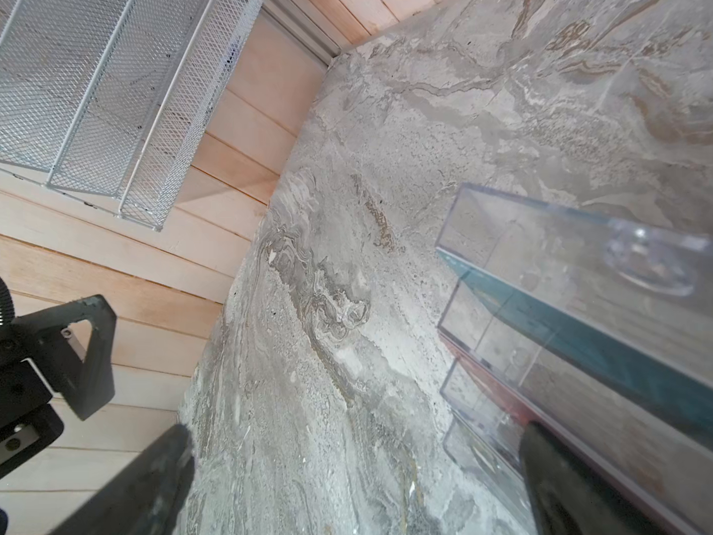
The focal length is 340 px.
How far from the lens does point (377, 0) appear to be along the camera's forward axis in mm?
420

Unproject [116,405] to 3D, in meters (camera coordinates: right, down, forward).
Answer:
(-0.399, 0.213, 0.567)

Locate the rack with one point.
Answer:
(573, 246)

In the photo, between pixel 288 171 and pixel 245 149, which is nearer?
pixel 288 171

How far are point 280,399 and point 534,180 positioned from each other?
0.923ft

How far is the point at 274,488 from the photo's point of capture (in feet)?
0.98

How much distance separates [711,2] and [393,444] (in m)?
0.28

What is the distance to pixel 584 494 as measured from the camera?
2.93 inches

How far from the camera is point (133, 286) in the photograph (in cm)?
53.1

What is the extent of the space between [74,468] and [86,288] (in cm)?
28.9

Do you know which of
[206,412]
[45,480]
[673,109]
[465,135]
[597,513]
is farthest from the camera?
[45,480]

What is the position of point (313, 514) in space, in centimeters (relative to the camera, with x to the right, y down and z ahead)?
(-3.2, 16.8, 25.4)

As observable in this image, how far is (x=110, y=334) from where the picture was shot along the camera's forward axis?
171 mm

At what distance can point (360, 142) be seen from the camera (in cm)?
37.3

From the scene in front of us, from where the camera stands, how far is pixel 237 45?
1.369ft

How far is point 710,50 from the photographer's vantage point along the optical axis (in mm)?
154

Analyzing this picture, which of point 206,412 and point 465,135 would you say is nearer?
point 465,135

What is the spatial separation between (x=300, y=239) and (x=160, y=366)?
0.37 metres
